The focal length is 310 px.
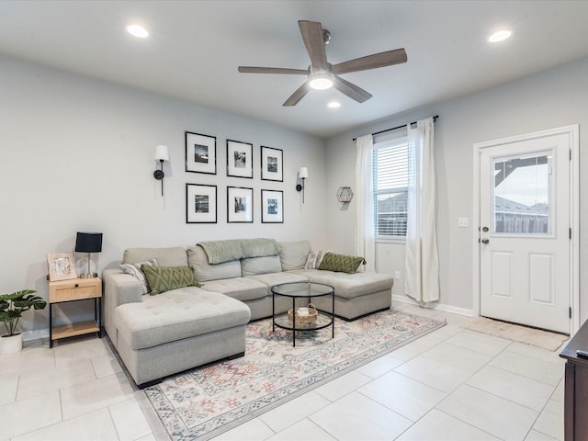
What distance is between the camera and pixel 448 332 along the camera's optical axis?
3234 millimetres

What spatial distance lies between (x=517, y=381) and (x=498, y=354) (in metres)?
0.49

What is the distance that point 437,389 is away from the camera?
214 cm

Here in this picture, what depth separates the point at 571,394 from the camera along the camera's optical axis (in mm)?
1015

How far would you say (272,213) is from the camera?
488 centimetres

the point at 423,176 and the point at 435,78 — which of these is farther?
the point at 423,176

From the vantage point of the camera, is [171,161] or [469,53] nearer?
[469,53]

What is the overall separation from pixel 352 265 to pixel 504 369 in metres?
1.98

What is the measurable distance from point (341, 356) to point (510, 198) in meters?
2.64

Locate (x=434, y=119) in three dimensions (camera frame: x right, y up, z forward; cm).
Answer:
(185, 133, 408)

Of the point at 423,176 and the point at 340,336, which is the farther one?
the point at 423,176

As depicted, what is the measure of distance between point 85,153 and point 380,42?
316cm

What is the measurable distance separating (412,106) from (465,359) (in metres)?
3.13

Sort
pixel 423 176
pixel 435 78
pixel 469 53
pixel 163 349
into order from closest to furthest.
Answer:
pixel 163 349, pixel 469 53, pixel 435 78, pixel 423 176

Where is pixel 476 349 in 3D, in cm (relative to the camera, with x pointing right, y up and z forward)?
(165, -117, 279)

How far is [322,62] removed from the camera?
233 centimetres

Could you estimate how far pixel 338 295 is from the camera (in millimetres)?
3605

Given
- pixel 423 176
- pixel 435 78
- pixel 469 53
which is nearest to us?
pixel 469 53

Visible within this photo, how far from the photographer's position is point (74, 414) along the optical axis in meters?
1.84

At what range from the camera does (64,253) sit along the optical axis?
3.10 m

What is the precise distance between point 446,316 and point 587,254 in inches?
59.5

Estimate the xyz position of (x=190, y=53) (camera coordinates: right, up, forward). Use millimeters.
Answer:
(-947, 1527, 2822)

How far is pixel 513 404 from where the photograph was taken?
6.42 ft
